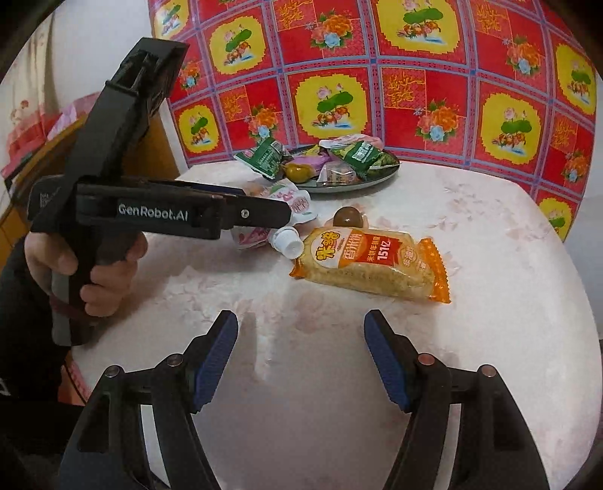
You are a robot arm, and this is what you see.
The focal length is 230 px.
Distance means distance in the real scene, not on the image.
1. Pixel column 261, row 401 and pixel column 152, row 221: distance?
103 mm
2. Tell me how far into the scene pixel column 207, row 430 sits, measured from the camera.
87 mm
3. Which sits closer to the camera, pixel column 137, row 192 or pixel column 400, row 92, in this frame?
pixel column 137, row 192
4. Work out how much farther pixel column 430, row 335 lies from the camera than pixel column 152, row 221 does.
20 mm
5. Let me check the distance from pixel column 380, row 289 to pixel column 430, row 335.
41 mm
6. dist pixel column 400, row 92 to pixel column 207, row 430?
407 mm
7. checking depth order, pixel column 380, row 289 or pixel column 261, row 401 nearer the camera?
pixel column 261, row 401
